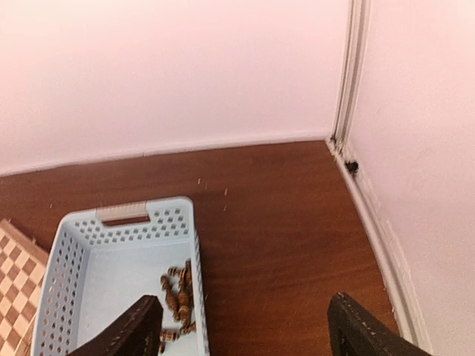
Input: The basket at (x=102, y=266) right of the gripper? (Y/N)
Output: N
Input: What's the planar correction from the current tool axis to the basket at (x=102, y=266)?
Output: 22.1cm to the left, then 18.0cm down
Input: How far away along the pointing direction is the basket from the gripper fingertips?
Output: 19.0cm
